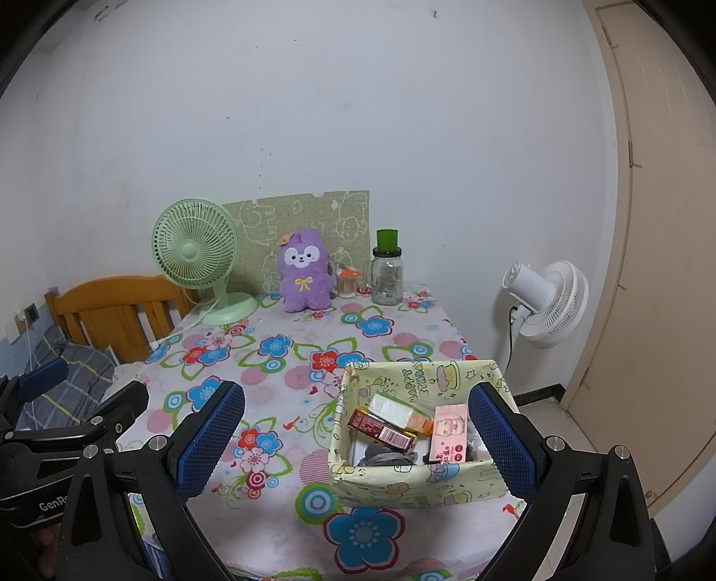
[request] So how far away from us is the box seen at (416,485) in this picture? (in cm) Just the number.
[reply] 19.8
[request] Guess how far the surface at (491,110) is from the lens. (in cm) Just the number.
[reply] 60.2
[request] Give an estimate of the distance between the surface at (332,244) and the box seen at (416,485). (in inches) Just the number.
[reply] 26.2
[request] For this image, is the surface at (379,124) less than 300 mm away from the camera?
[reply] no
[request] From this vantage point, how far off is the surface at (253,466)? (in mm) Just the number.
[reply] 295
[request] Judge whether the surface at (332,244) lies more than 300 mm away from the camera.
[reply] yes
